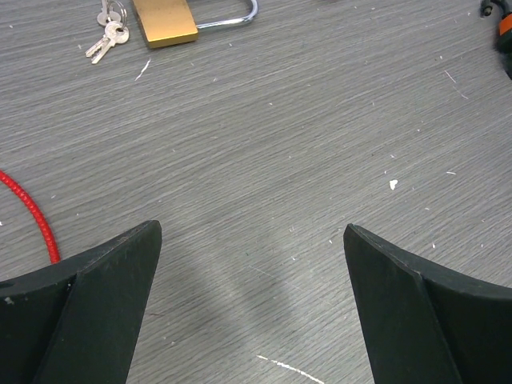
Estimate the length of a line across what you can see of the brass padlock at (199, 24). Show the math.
True size ≈ 9.7 cm
Opposite edges: (140, 24), (245, 24)
Apparent size = 245 - 140 = 105 px
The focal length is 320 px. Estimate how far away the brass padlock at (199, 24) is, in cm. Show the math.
Distance from the camera = focal length × true size / apparent size = 320 × 9.7 / 105 = 29.6 cm
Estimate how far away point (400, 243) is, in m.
0.264
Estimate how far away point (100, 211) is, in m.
0.228
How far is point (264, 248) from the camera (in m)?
0.242
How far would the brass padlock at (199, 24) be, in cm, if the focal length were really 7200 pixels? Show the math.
Distance from the camera = focal length × true size / apparent size = 7200 × 9.7 / 105 = 665.1 cm
